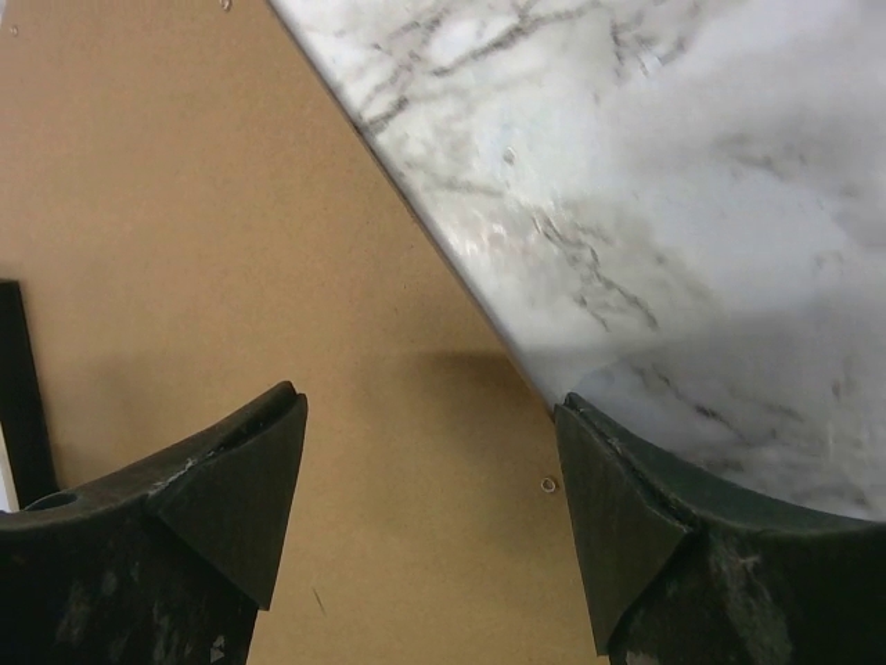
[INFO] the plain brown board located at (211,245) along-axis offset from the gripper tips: 0.088 m
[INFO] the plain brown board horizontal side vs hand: left
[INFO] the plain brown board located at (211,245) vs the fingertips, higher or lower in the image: higher
